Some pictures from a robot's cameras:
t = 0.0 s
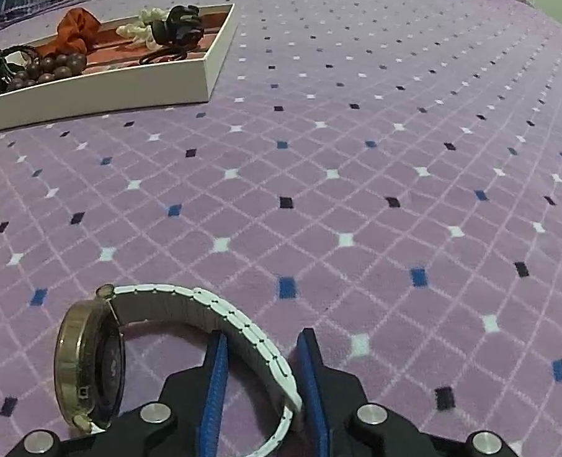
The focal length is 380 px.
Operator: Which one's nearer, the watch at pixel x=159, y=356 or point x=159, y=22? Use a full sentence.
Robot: Comparing the watch at pixel x=159, y=356 and point x=159, y=22, the smaller distance from the camera belongs to the watch at pixel x=159, y=356.
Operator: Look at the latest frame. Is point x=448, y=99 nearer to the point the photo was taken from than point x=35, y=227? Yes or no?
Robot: No.
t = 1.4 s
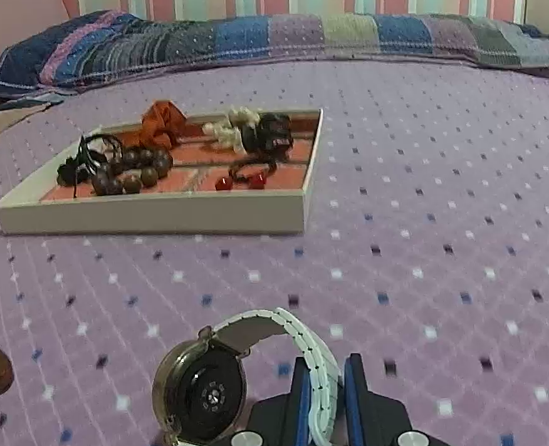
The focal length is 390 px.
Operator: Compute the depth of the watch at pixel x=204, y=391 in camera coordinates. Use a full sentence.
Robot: The watch at pixel x=204, y=391 is at a depth of 12 cm.
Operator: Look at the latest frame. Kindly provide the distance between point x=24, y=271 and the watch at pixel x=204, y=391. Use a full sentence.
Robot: The distance separating point x=24, y=271 and the watch at pixel x=204, y=391 is roughly 25 cm.
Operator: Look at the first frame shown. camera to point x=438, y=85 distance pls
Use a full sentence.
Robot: Point x=438, y=85 appears at a camera distance of 31 cm.
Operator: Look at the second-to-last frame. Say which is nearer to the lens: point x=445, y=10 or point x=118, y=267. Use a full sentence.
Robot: Of point x=445, y=10 and point x=118, y=267, the lower depth value goes to point x=118, y=267.
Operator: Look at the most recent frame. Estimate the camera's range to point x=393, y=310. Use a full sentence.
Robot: Judging by eye, point x=393, y=310 is 21 cm from the camera.
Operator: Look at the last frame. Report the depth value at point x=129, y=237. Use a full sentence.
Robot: The distance from the camera to point x=129, y=237 is 31 cm.
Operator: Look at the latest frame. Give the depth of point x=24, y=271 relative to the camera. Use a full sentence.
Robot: Measured from the camera, point x=24, y=271 is 28 cm away.
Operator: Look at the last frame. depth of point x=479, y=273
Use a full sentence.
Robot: Point x=479, y=273 lies at roughly 24 cm from the camera.
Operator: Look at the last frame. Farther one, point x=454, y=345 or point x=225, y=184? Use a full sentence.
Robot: For point x=454, y=345 versus point x=225, y=184, the deeper object is point x=225, y=184.
